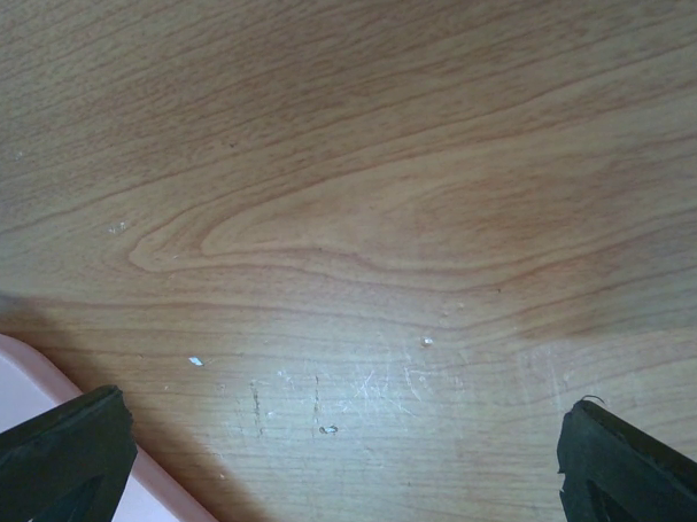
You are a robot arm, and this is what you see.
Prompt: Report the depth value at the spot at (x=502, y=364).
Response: ~12.0 cm

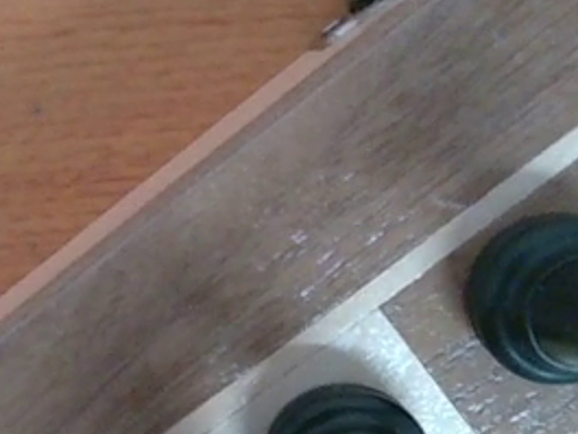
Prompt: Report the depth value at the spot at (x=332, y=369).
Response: ~10.4 cm

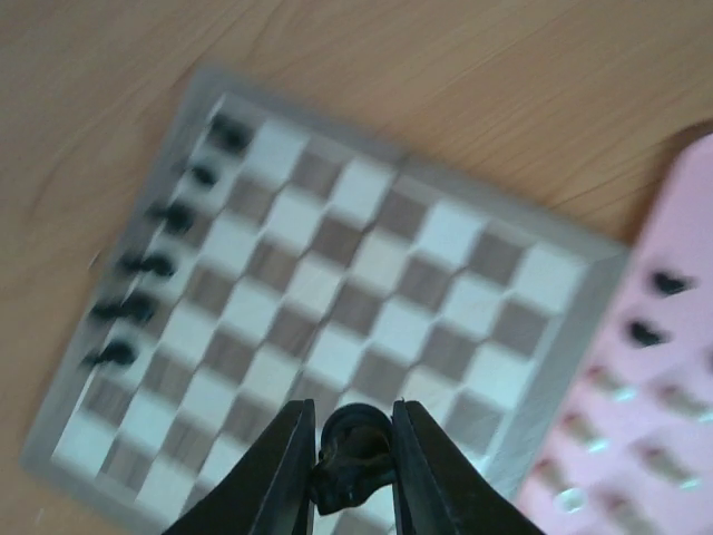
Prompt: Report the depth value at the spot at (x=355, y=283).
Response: ~25.9 cm

